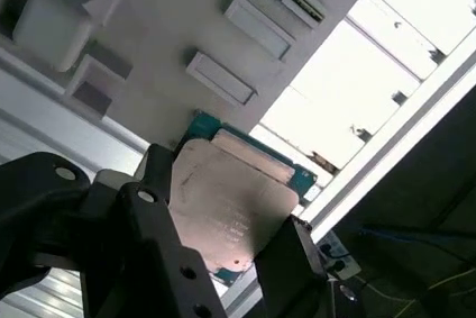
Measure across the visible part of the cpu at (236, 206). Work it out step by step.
Physical size ≈ 4.4 cm
Opposite edges: (175, 157), (273, 235)
Apparent size = √((273 − 175)² + (235 − 157)²) = 125 px
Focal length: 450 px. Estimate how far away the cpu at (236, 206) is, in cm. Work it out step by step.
Depth = focal length × physical size ÷ apparent size = 450 × 4.4 ÷ 125 = 15.8 cm
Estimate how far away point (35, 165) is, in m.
0.103
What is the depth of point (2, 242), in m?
0.088
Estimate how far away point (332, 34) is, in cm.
33.9
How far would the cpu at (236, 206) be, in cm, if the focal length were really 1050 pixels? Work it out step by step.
Depth = focal length × physical size ÷ apparent size = 1050 × 4.4 ÷ 125 = 37.0 cm
